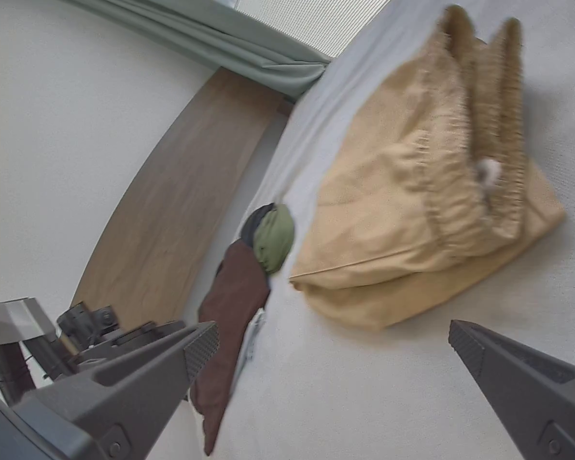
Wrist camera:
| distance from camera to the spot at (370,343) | 18 centimeters |
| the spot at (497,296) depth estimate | 10 centimeters |
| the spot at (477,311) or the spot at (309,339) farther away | the spot at (309,339) |
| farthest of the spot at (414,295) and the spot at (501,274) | the spot at (414,295) |
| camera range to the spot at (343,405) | 18 centimeters |
